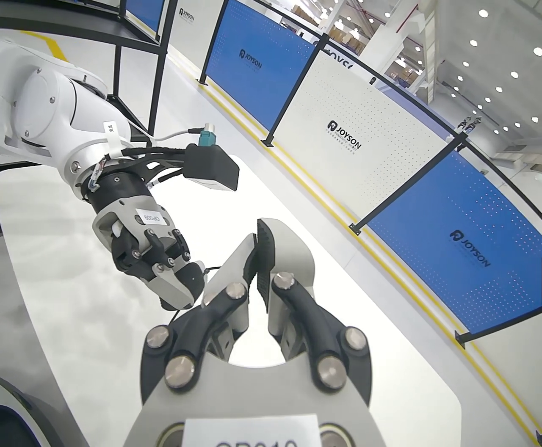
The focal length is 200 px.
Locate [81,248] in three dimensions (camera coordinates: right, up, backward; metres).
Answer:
(-0.275, -0.045, -0.300)

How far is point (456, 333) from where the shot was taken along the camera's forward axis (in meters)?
1.769

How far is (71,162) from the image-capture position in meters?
0.206

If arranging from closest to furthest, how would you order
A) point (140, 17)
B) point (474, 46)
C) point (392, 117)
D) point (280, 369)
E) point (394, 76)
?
point (280, 369) < point (392, 117) < point (140, 17) < point (474, 46) < point (394, 76)

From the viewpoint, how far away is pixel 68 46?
1531mm

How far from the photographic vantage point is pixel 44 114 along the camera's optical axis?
0.195 meters

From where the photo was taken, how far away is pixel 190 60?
2.055 m

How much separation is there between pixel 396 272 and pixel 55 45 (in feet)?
11.361

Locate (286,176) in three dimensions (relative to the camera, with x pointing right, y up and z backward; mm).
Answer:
(187, 370, -1867)

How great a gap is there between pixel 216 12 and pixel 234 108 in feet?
2.823

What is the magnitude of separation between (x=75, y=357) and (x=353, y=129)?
1.821 meters

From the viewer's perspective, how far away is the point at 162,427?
4.6cm

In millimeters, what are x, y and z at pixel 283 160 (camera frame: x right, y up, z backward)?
(168, 531, -1905)

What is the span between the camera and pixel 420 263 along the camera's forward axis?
66.73 inches

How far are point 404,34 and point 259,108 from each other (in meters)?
5.196

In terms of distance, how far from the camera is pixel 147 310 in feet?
0.963

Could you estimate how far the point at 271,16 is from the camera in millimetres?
1672

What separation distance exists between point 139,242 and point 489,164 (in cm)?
197.6

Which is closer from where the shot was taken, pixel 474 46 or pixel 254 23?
pixel 254 23

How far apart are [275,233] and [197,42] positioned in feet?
8.607

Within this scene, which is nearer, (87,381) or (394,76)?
(87,381)

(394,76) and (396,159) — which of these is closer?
(396,159)

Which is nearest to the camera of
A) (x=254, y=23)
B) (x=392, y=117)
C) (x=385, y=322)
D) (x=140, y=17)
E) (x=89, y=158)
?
(x=89, y=158)
